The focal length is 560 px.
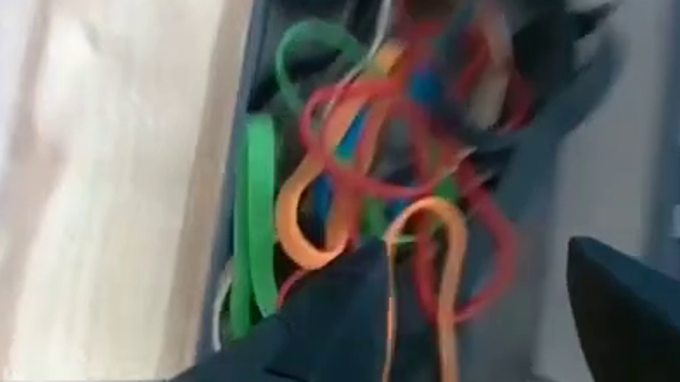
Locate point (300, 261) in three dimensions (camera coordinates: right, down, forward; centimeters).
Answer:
(-0.9, 1.7, 14.3)

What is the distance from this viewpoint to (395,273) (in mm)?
153

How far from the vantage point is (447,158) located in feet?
0.514

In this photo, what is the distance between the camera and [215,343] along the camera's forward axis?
0.171 m

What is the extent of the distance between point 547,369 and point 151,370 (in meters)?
0.138

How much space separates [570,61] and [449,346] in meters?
0.092

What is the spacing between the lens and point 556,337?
0.210 metres

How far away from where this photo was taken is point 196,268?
0.577ft

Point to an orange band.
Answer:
(431, 294)

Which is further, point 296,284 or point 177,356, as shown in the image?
point 177,356

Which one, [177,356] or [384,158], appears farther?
[177,356]

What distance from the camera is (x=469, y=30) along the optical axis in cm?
17.0

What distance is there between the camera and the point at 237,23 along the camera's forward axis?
0.175 meters

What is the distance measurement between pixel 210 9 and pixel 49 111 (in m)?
0.052

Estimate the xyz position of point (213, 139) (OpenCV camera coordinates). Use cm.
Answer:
(-3.7, -1.6, 17.5)

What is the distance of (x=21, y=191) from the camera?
16.4cm
